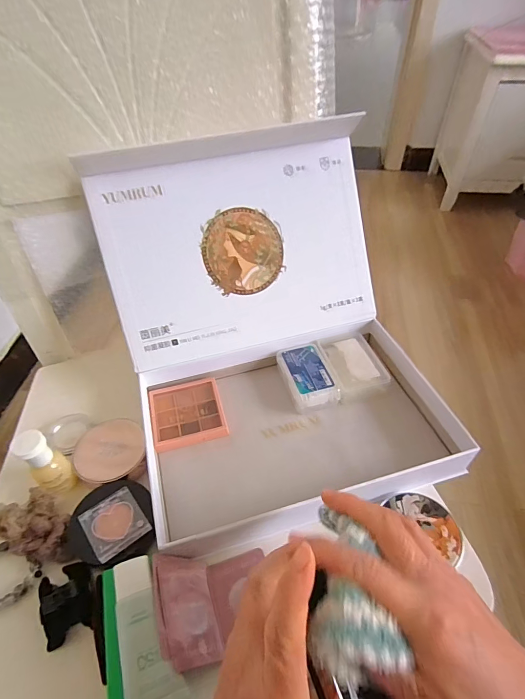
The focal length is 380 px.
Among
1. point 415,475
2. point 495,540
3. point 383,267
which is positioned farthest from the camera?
point 383,267

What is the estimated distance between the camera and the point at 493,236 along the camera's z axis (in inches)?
53.77

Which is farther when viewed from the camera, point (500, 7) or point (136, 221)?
point (500, 7)

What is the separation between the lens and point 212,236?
1.380ft

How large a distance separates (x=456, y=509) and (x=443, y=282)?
0.748 m

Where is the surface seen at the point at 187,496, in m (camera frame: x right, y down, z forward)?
(-0.071, 0.141, 0.350)

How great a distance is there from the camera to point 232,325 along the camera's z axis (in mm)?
432

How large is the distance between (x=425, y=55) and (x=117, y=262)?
1.538 m

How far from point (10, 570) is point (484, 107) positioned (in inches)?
63.36

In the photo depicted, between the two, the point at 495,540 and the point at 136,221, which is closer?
the point at 136,221

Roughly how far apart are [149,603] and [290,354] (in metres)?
0.278

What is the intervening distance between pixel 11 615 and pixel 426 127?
1870 millimetres

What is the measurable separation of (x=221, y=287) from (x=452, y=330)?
888 millimetres

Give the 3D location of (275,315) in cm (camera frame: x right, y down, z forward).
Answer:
(1.5, -3.8, 44.2)

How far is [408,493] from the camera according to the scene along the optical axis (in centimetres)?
33.5

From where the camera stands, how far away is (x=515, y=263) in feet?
3.909

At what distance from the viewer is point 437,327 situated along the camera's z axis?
110.8cm

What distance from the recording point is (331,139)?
434mm

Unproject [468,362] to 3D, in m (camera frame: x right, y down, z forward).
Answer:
(0.543, 0.040, 1.007)

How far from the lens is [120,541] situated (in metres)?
0.297

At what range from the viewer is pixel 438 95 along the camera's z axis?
1.503m

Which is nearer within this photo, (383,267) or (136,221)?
(136,221)

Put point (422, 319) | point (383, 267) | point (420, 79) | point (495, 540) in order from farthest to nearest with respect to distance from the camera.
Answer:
point (420, 79) > point (383, 267) > point (422, 319) > point (495, 540)
